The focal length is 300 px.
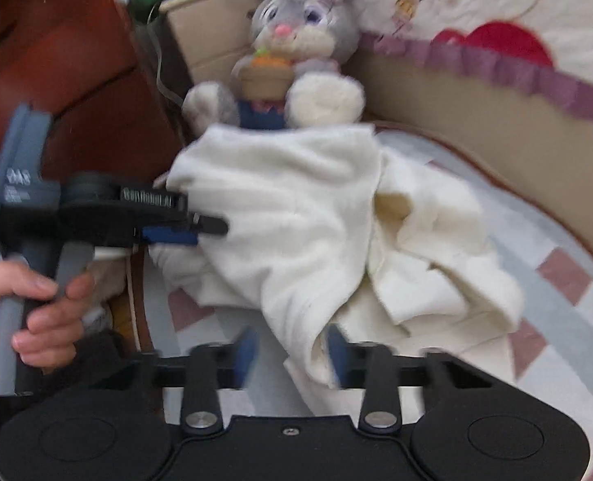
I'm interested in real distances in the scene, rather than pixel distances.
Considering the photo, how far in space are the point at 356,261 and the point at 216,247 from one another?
12.3 centimetres

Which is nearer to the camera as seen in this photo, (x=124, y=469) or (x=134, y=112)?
(x=124, y=469)

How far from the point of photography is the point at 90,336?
291 millimetres

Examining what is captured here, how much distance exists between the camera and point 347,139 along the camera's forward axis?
10.35 inches

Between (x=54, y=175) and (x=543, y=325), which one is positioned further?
(x=54, y=175)

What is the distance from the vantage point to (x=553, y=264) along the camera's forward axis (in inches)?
9.77

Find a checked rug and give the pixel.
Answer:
(560, 306)

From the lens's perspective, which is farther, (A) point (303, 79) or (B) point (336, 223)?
(A) point (303, 79)

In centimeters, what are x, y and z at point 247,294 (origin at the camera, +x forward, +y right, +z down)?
(25.5, -4.2, 4.6)

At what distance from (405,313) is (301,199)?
13.0 centimetres

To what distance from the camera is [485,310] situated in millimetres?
205

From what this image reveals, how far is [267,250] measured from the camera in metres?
0.254

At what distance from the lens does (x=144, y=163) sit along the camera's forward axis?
399 mm

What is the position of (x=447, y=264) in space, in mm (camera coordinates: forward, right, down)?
(217, 118, 17)

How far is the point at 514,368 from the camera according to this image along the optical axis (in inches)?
7.72

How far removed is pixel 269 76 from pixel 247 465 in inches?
19.12

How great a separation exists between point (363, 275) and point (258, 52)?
41.2cm

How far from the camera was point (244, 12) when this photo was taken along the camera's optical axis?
481mm
